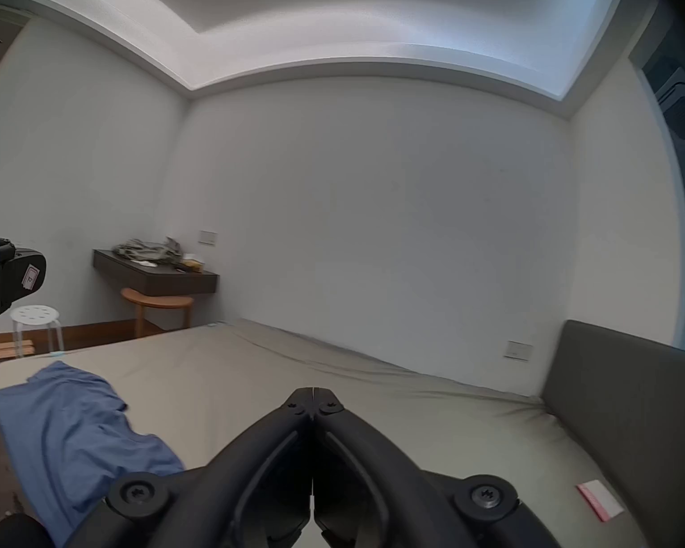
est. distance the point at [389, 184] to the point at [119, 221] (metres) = 2.1
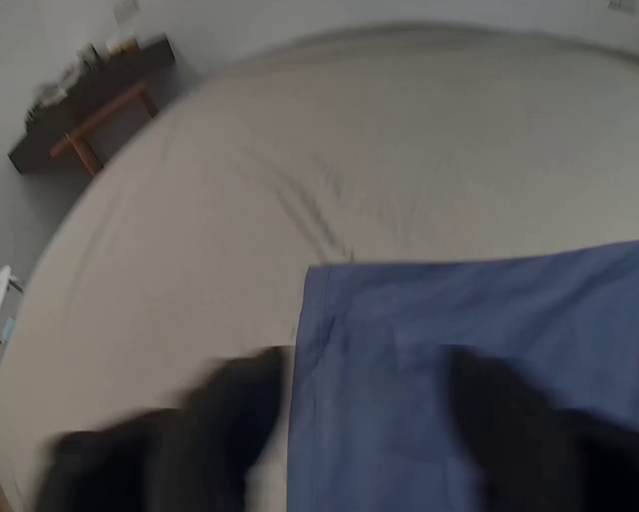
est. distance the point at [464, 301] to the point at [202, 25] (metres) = 1.4
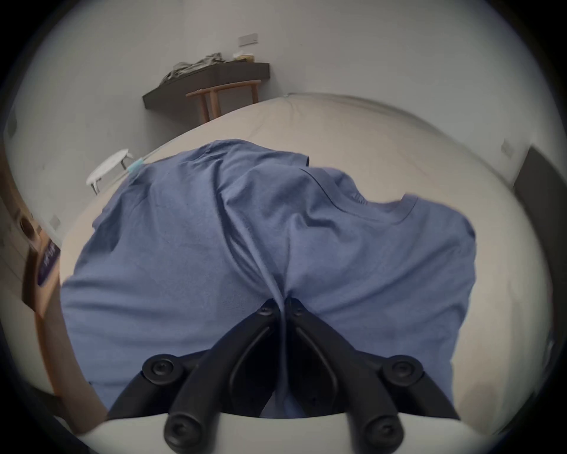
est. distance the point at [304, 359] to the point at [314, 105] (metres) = 0.8
